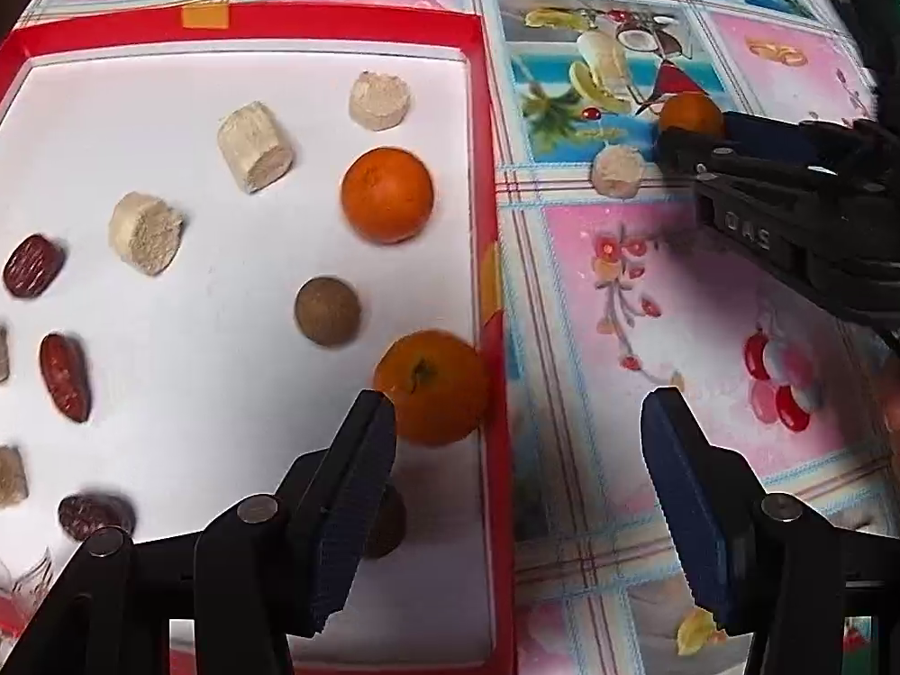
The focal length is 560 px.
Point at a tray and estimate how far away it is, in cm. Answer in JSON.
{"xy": [206, 384], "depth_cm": 16.0}
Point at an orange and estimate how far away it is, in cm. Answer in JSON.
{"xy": [431, 376], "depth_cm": 15.0}
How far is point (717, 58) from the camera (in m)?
0.303
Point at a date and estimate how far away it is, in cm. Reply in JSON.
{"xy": [61, 360], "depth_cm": 13.7}
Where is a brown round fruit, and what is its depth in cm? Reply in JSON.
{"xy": [327, 307], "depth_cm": 16.4}
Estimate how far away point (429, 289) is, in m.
0.194
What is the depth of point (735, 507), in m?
0.075
